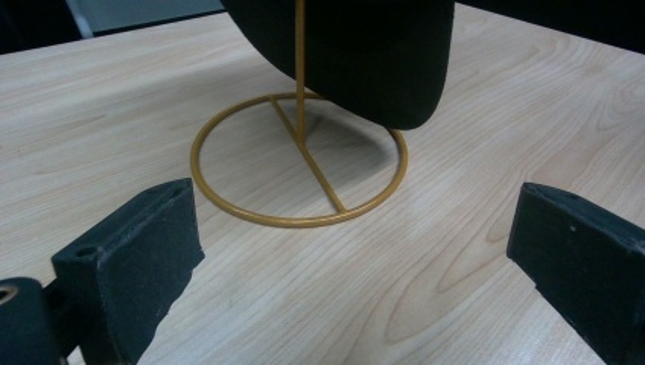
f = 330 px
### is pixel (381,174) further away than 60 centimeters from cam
No

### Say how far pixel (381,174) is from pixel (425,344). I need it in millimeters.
117 millimeters

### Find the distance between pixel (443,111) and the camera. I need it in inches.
11.8 inches

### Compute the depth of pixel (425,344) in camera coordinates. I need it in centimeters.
14.8 centimeters

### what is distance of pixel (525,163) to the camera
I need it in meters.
0.247 meters

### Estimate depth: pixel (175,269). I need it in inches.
3.1 inches

